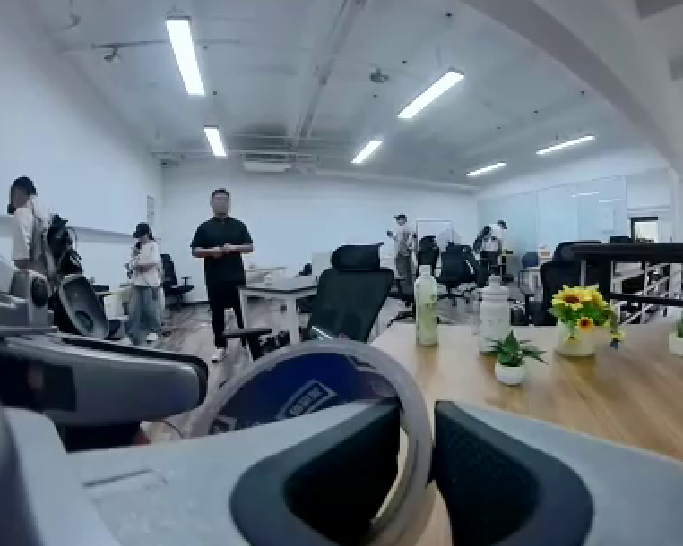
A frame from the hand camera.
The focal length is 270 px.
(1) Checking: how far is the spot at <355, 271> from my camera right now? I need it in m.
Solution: 1.47
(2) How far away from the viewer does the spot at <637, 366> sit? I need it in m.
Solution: 0.34
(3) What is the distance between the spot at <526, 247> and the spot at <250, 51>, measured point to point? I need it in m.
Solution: 5.72
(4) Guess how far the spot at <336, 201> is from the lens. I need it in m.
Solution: 5.79
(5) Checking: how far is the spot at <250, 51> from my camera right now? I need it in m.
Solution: 2.82
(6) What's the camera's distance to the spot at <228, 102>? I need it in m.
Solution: 3.96
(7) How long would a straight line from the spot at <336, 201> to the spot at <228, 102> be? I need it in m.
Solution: 2.77
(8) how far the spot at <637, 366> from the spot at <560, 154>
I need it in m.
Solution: 5.88
